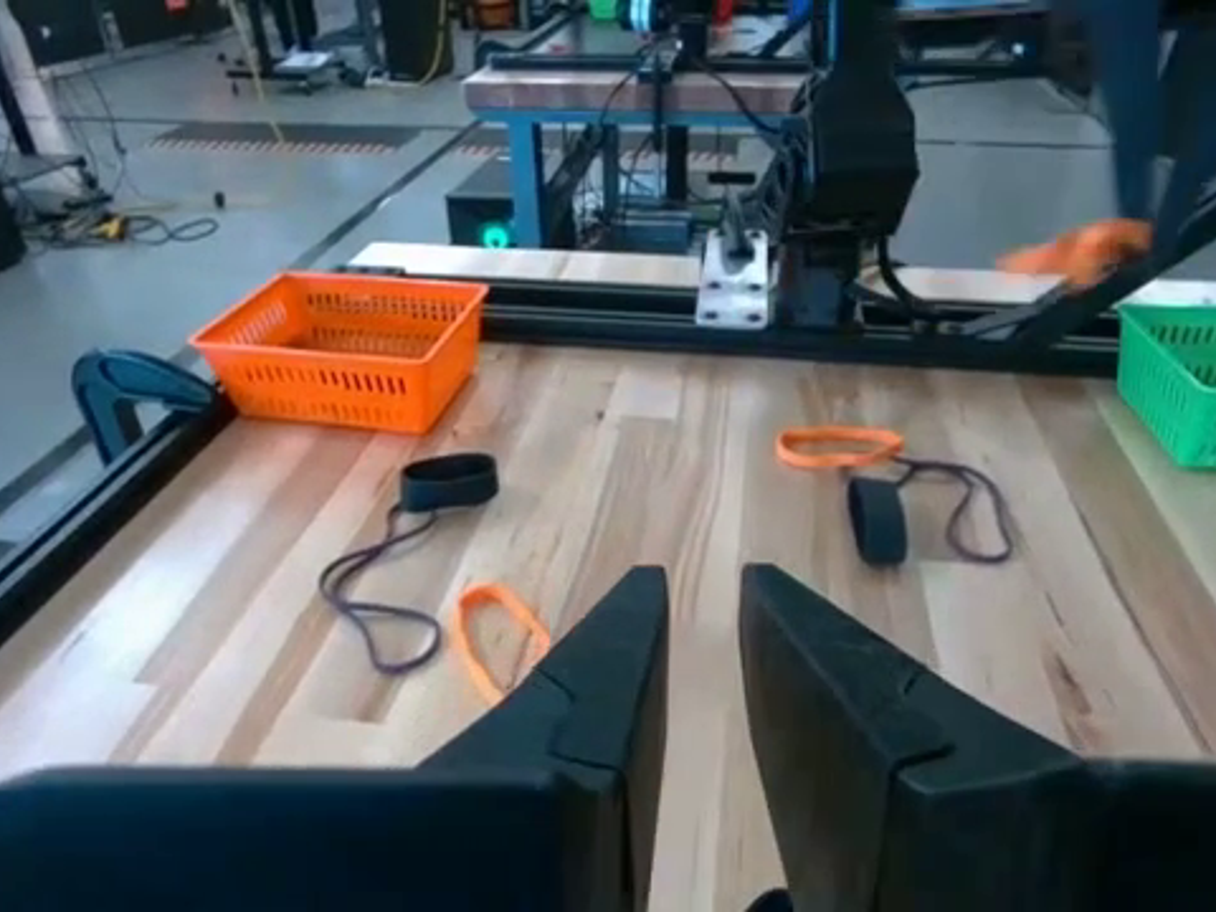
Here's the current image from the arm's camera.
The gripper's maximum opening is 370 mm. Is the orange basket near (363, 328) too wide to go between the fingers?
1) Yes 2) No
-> 2) No
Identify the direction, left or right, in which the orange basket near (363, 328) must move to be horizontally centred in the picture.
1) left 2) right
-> 2) right
